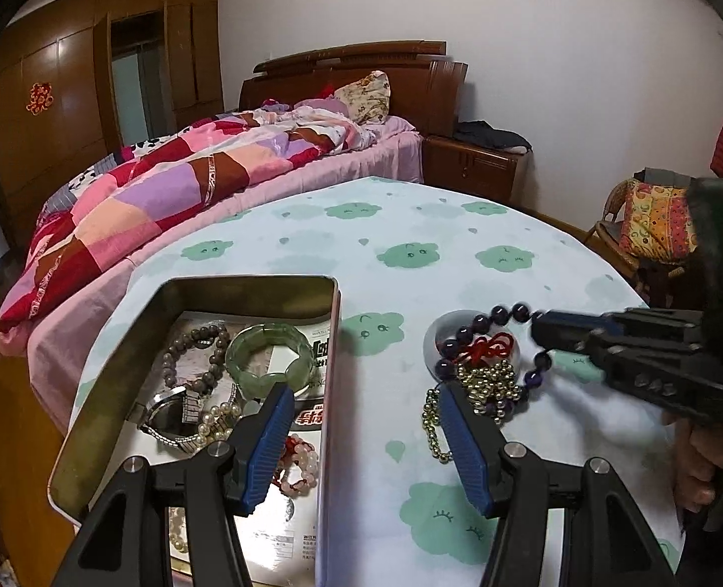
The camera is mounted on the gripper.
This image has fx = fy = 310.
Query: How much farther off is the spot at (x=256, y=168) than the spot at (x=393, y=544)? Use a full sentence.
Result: The camera's distance to the spot at (x=256, y=168) is greater than its distance to the spot at (x=393, y=544) by 0.818 m.
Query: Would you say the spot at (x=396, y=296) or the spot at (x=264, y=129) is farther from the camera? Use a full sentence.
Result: As for the spot at (x=396, y=296) and the spot at (x=264, y=129), the farther away is the spot at (x=264, y=129).
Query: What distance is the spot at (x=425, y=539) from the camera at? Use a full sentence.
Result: The spot at (x=425, y=539) sits 0.114 m from the camera.
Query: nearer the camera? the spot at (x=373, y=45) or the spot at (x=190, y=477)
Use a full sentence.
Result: Between the spot at (x=373, y=45) and the spot at (x=190, y=477), the one more in the foreground is the spot at (x=190, y=477).
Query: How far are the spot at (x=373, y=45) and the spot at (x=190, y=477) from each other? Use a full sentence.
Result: The real-world distance between the spot at (x=373, y=45) and the spot at (x=190, y=477) is approximately 2.186 m.
